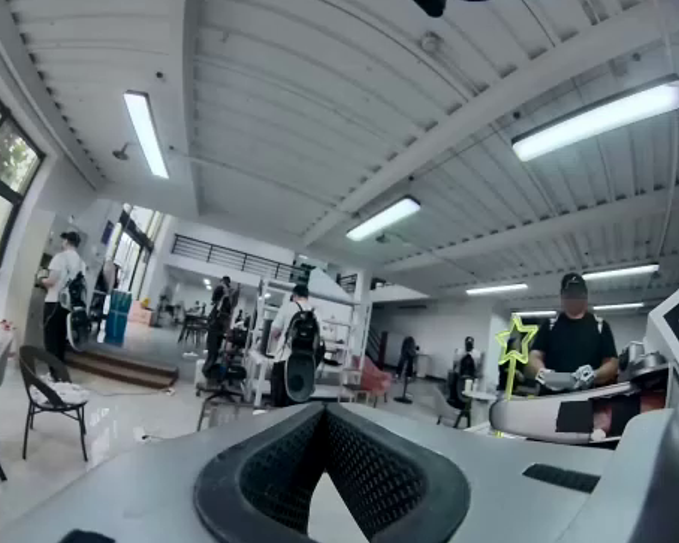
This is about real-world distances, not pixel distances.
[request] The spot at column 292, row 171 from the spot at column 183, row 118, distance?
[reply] 4.0ft
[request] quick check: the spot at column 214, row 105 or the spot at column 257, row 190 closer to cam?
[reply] It's the spot at column 214, row 105.
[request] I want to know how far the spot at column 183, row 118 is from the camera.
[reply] I'd estimate 4.8ft.
